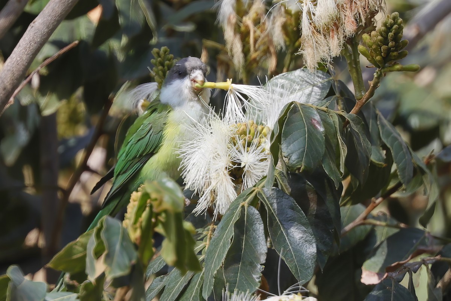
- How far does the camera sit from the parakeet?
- Approx. 0.587 metres.
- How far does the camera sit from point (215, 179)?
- Approx. 0.446 metres.
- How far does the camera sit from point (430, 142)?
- Approx. 0.684 metres.
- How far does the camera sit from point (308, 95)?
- Approx. 0.471 metres.
